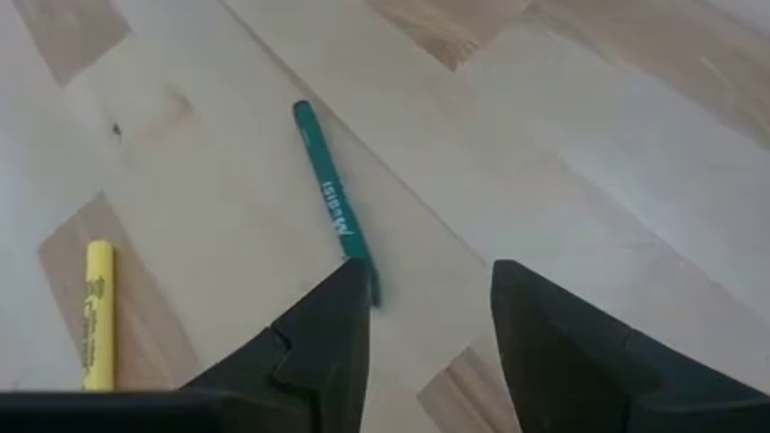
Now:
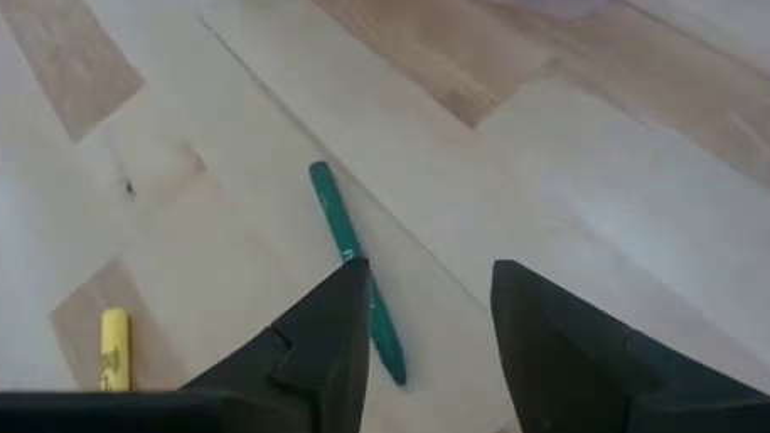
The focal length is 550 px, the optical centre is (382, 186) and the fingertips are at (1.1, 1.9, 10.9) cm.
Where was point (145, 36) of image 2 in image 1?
out of view
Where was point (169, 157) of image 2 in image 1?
[155, 99]
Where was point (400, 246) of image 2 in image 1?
[376, 177]
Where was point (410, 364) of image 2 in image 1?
[384, 286]
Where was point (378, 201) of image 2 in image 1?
[356, 136]
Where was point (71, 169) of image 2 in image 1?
[58, 113]
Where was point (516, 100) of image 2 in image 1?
[496, 44]
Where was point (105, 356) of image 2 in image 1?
[89, 283]
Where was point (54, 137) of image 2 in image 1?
[42, 82]
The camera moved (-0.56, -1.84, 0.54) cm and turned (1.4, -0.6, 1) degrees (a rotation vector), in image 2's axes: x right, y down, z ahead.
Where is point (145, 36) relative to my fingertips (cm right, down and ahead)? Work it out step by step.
Match in image 1: out of view, so can't triangulate
Depth ~ 29.1 cm
Right of the camera = (x - centre x) * depth / focal length = (145 - 382) * 29.1 / 550 = -12.5 cm
Down from the camera = (y - centre y) * depth / focal length = (36 - 186) * 29.1 / 550 = -7.9 cm
Offset = (right, down, depth) - fingertips = (-12.5, -7.9, 29.1) - (1.1, 1.9, 10.9) = (-13.6, -9.8, 18.2) cm
Would closing now pinch that exact spot? no
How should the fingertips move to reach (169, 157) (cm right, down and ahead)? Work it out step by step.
Match in image 1: (155, 99)
Lens distortion: small
With the camera's turn undone = (155, 99) rotated by (-1.4, 0.6, -1) degrees = (161, 117)
Disparity in y = 117 - 157 = -40 px
Pixels from centre = 117 - 186 = -69 px
Depth = (focal length * move down - pixels from centre * move ahead) / disparity = (550 * (-1.84) - (-69) * 0.54) / (-40) = (-1012 - (-37.26)) / (-40) = -974.74 / (-40) = 24.4 cm
Right of the camera = (x - centre x) * depth / focal length = (169 - 382) * 24.4 / 550 = -9.4 cm
Down from the camera = (y - centre y) * depth / focal length = (157 - 186) * 24.4 / 550 = -1.3 cm
Offset = (right, down, depth) - fingertips = (-9.4, -1.3, 24.4) - (1.1, 1.9, 10.9) = (-10.5, -3.2, 13.5) cm
Would closing now pinch that exact spot? no
